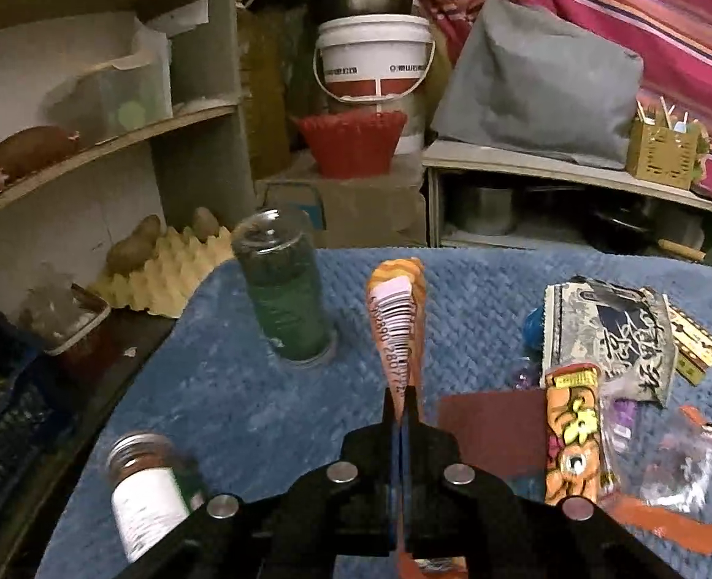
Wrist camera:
Is pixel column 695, row 504 at less than 9 cm from the camera? Answer: No.
Of pixel column 92, row 458 and pixel column 382, row 87, which sits deeper in the scene? Answer: Pixel column 382, row 87.
Can you measure pixel column 541, row 396 to pixel column 92, row 458, in cm? A rough figure will do. Answer: 36 cm.
Okay, pixel column 459, row 150 versus pixel column 633, row 337: which one's closer to the camera? Answer: Pixel column 633, row 337.
